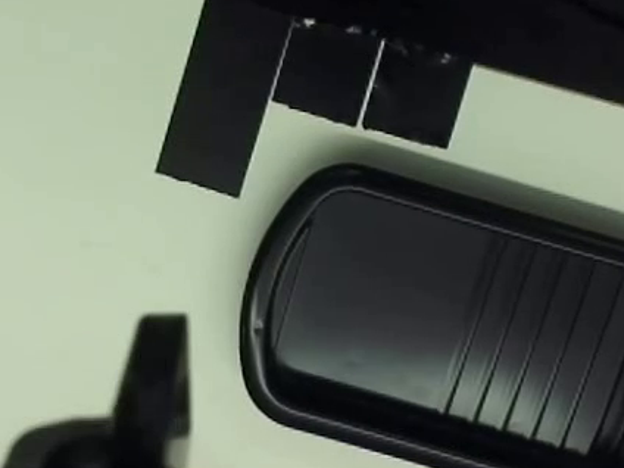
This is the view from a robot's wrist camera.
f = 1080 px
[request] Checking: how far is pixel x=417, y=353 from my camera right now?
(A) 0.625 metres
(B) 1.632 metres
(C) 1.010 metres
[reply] (A) 0.625 metres
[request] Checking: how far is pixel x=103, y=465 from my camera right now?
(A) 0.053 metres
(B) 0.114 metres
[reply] (B) 0.114 metres
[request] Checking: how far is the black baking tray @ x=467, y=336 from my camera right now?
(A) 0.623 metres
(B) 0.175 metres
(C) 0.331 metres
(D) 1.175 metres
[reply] (A) 0.623 metres
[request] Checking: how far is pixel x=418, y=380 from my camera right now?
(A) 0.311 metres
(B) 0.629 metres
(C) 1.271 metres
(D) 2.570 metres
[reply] (B) 0.629 metres
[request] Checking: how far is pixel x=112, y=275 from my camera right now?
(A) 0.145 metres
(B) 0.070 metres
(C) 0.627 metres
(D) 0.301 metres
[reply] (C) 0.627 metres
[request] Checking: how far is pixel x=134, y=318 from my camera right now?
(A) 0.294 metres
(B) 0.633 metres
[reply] (B) 0.633 metres
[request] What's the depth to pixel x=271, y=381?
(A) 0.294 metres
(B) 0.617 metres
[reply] (B) 0.617 metres
